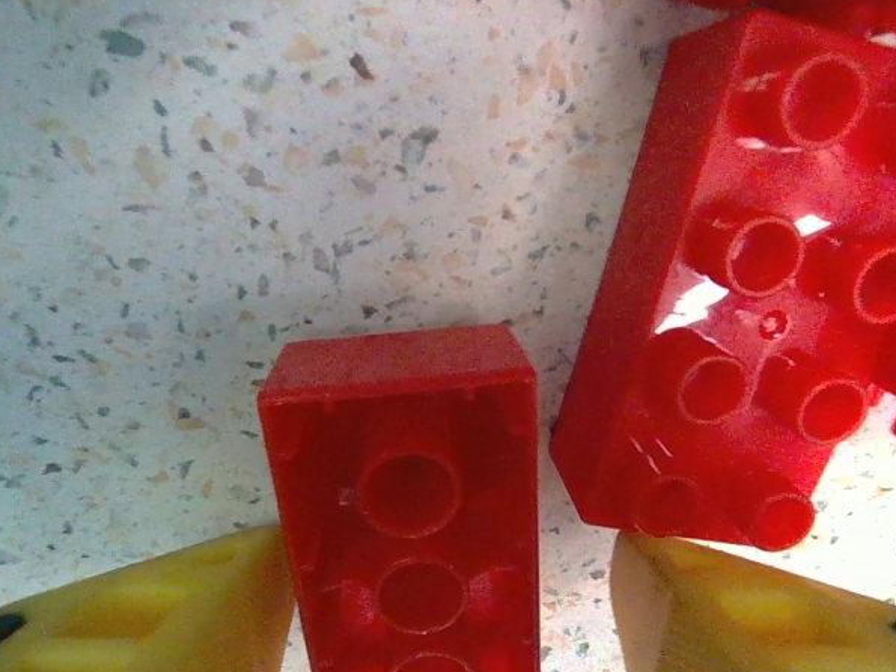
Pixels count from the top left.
Relative to the larger red block at (746, 285), is the camera's pointing error a leftward one? yes
To nest the red brick at (399, 497) onto the larger red block at (746, 285), which horizontal direction must the red brick at (399, 497) move as the camera sees it: left or right? right
